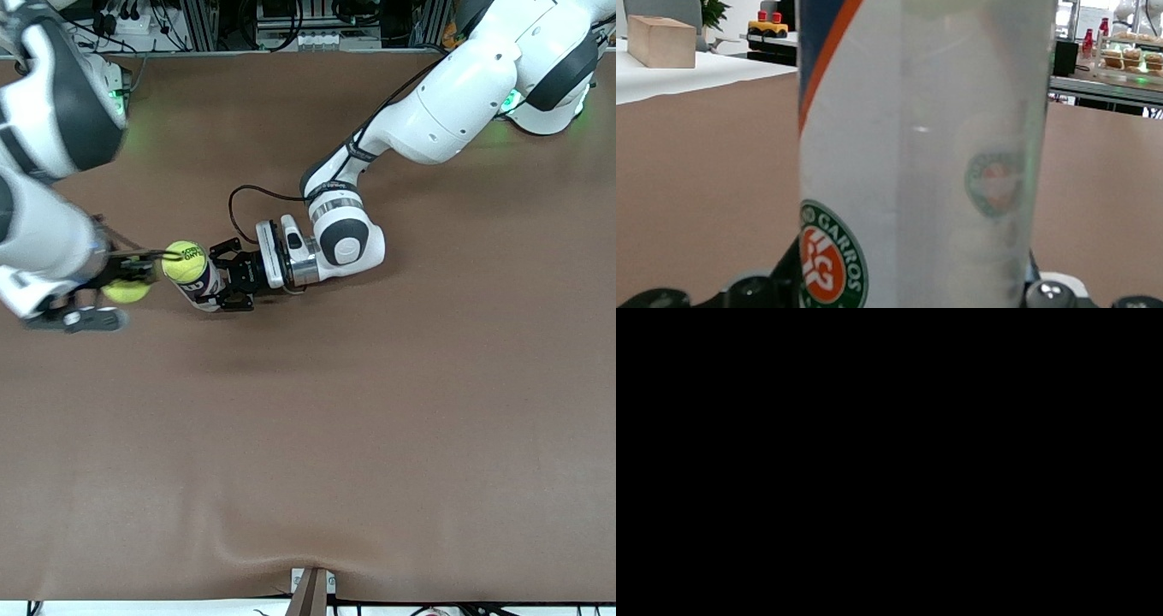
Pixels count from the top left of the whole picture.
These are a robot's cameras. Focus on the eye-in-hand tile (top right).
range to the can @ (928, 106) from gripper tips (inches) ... 3.5
